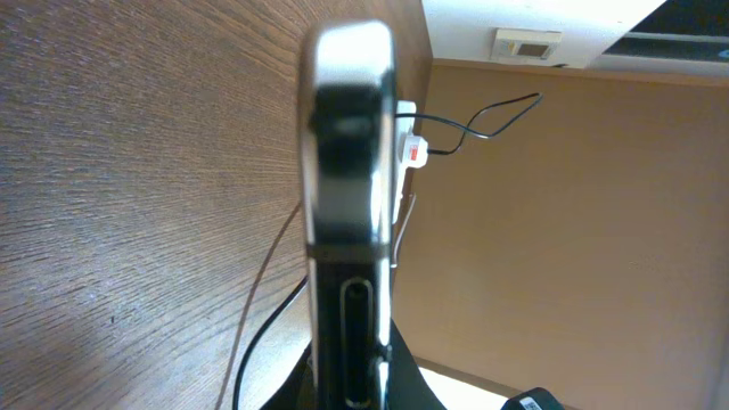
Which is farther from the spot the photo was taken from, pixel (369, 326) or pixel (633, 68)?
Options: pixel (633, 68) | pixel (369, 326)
pixel (633, 68)
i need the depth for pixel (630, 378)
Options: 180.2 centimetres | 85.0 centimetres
85.0 centimetres
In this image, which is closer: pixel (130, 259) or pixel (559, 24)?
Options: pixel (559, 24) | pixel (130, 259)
pixel (130, 259)
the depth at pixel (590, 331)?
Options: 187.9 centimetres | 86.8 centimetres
86.8 centimetres
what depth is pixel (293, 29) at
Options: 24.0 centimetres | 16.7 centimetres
24.0 centimetres
